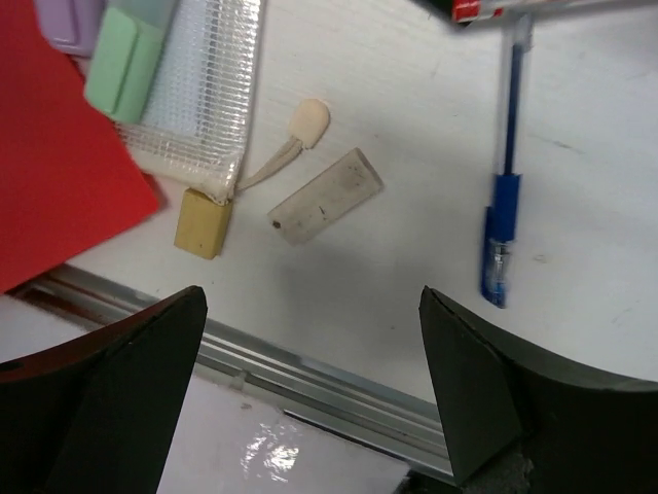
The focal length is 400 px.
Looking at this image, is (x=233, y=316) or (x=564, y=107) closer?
(x=564, y=107)

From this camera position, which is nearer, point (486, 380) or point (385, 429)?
point (486, 380)

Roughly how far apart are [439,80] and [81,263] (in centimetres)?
22.1

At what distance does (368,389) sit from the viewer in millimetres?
241

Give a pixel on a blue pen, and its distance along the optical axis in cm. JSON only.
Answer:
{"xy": [504, 221], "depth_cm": 17.6}

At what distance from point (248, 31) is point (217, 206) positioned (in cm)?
7.8

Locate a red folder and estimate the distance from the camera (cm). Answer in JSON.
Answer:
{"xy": [51, 165], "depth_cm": 20.4}

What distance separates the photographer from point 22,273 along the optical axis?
234 millimetres

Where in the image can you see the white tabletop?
(411,298)

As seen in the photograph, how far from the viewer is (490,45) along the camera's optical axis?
0.154 meters

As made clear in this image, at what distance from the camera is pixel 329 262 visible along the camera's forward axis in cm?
20.8

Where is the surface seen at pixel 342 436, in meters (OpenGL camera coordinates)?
(0.009, -0.118, -0.257)

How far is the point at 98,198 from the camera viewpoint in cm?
20.8

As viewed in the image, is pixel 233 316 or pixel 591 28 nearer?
pixel 591 28

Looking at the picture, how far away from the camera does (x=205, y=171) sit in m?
0.190

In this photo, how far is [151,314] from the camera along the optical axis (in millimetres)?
112

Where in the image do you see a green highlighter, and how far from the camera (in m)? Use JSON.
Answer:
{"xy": [129, 67], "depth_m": 0.165}

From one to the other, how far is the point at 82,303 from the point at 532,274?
0.867 feet

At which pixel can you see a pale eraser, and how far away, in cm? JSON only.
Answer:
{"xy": [325, 196], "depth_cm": 18.9}

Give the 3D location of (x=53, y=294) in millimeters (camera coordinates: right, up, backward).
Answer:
(-179, -27, -258)

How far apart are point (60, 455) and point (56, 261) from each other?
19.3 cm

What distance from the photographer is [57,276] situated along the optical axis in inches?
9.83
